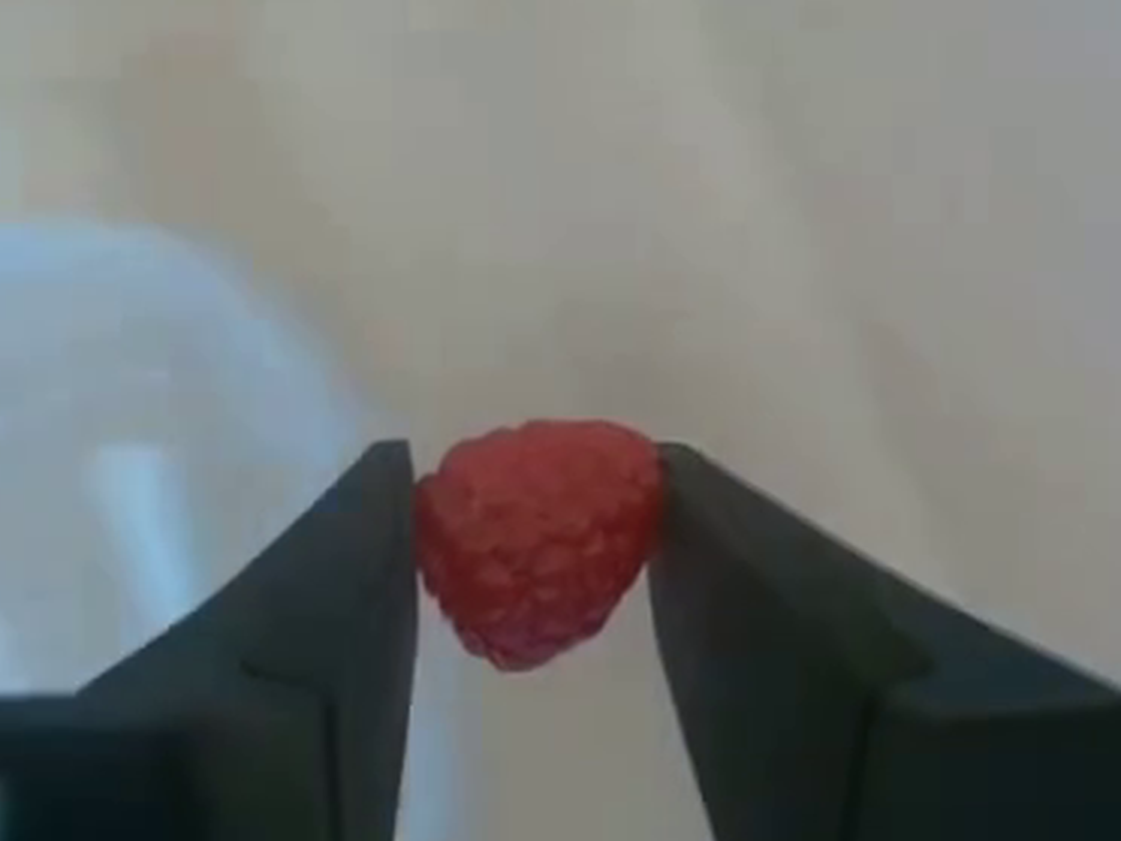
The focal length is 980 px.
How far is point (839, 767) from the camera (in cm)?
6.5
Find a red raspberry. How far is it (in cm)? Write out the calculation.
Location: (540, 538)
Edges: (539, 423), (539, 664)
Size in the image = 664 - 423 = 241 px
Actual size: about 2.4 cm
Distance from the camera = focal length * actual size / size in the image = 980 * 2.4 / 241 = 9.8 cm
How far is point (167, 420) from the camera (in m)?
0.23
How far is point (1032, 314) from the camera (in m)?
0.20
